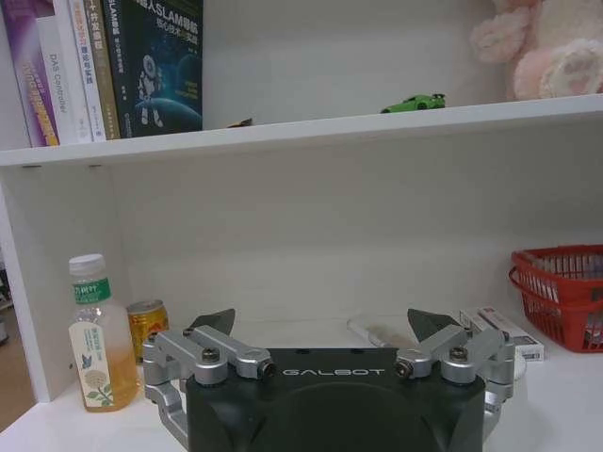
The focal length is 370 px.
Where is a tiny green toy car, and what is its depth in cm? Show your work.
Pixel: (415, 102)
Edge pixels: (392, 105), (445, 100)
Apparent span = √((445 - 392)² + (105 - 100)²) = 53 px
Real span ≈ 6.3 cm
Distance = focal length × real span / apparent span = 370 × 6.3 / 53 = 44.0 cm
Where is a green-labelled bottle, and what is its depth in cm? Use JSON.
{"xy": [94, 330], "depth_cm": 45.9}
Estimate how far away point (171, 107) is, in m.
0.57
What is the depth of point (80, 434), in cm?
44.3
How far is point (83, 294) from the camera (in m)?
0.46
